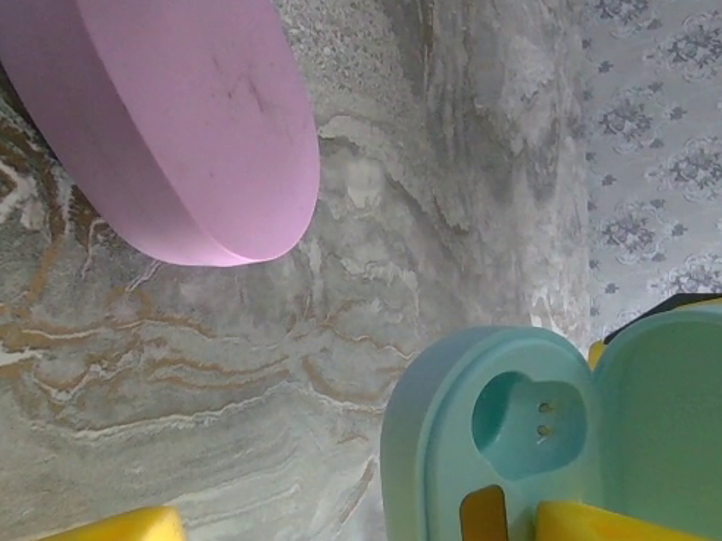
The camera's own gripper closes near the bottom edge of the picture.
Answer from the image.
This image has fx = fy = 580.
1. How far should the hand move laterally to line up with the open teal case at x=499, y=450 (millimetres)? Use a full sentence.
The left/right displacement of the open teal case at x=499, y=450 relative to the tool tip is 24 millimetres right.
